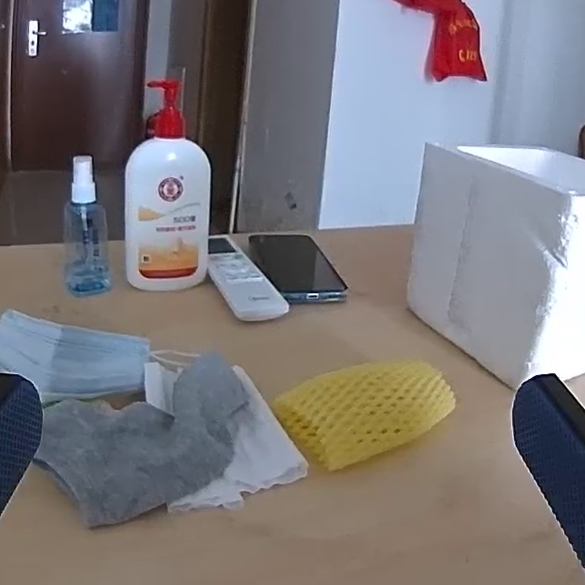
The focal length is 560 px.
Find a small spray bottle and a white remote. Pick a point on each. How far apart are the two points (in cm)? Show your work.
Small spray bottle: pixel (88, 272), depth ≈ 50.2 cm
White remote: pixel (250, 293), depth ≈ 49.9 cm
Gap in the image plane ≈ 15.3 cm
Depth gap = 50.2 - 49.9 = 0.3 cm
Total distance = √(gap in the image plane² + depth gap²) = √(15.3² + 0.3²) = 15.3 cm
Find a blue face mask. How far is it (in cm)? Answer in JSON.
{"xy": [68, 362], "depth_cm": 32.0}
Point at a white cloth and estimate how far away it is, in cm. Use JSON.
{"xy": [264, 457], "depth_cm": 30.9}
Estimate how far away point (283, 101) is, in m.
2.167
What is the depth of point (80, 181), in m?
0.490
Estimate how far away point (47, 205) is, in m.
3.202
